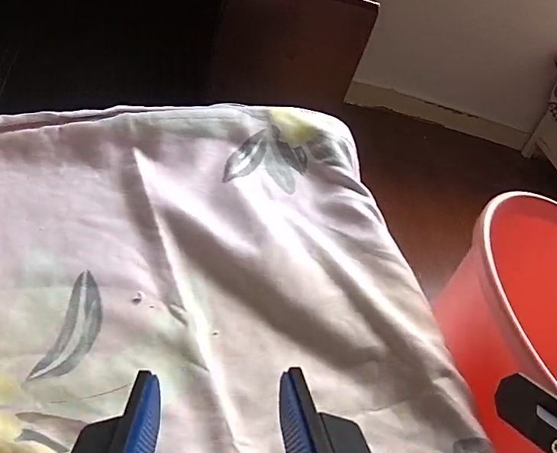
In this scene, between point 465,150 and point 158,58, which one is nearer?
point 158,58

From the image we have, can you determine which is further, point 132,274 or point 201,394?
point 132,274

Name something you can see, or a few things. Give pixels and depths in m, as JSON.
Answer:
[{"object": "worktop", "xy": [150, 221], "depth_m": 0.260}]

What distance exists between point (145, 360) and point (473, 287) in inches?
7.82

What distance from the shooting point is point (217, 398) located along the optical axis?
0.663 ft

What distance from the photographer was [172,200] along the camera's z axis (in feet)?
0.89

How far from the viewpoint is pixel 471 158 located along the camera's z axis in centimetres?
150.1

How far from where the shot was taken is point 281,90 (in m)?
0.57

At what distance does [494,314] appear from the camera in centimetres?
24.5

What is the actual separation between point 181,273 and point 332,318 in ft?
0.27

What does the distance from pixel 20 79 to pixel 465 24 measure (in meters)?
1.29

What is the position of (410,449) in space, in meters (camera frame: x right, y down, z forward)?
(0.068, 0.108, 0.208)

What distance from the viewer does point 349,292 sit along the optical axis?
25.5 centimetres

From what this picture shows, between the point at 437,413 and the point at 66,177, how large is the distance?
0.25 meters

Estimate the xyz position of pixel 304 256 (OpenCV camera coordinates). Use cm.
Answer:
(1.5, 1.7, 26.5)

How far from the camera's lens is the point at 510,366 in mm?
231

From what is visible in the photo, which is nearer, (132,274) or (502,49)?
(132,274)

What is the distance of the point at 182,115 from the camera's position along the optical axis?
0.31 metres
